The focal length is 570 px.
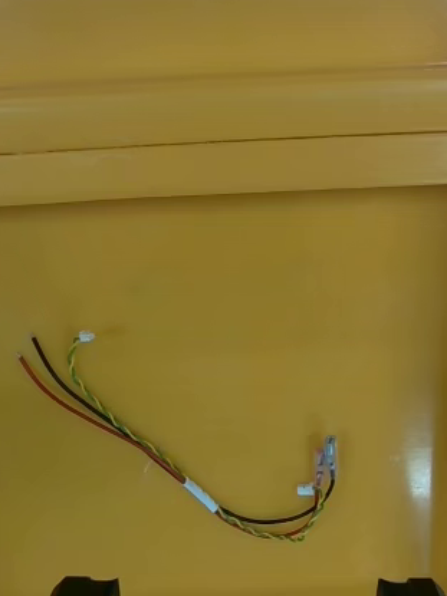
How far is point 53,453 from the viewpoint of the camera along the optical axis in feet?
0.925

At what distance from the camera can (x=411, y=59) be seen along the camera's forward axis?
219mm

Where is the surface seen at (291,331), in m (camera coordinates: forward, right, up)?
(0.257, 0.031, -0.015)

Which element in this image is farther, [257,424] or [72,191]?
[257,424]

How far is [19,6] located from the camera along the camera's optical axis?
0.710 feet

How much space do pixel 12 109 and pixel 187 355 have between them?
0.434ft

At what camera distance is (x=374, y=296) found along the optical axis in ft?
0.825

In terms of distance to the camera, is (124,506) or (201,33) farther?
(124,506)

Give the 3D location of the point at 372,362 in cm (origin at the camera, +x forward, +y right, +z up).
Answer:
(26.2, 7.0, -3.0)

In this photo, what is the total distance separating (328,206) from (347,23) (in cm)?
6.9

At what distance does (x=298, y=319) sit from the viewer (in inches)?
10.06

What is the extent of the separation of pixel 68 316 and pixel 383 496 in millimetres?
182

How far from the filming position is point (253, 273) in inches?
9.80

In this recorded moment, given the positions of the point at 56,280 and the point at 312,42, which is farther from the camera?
the point at 56,280

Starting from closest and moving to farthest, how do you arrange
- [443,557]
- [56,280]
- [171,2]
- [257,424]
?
[171,2]
[56,280]
[257,424]
[443,557]

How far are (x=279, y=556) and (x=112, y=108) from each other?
0.245 meters

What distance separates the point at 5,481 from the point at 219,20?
237 mm

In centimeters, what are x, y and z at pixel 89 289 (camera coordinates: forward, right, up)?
(25.3, -5.8, 0.4)

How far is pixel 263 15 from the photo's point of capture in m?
0.215

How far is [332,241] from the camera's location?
0.799ft

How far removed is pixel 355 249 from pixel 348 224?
0.011 m

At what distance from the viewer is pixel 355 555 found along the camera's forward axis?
0.300 metres

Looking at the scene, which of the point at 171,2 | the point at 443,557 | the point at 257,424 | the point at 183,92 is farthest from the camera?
the point at 443,557
